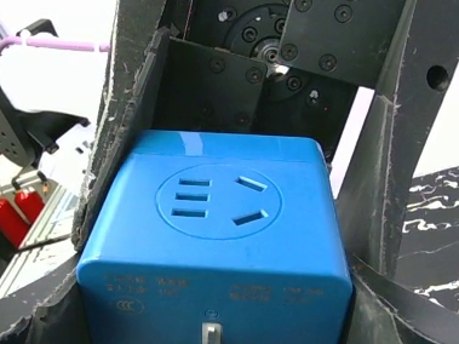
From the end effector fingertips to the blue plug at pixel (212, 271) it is 51 millimetres.
